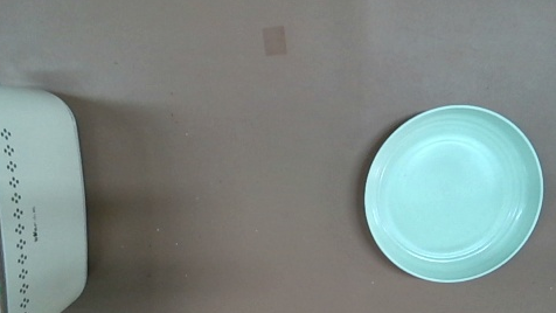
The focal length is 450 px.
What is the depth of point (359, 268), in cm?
53.7
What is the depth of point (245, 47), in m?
0.496
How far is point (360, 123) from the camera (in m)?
0.509
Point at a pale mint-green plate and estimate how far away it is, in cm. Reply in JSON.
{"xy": [454, 188], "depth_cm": 51.5}
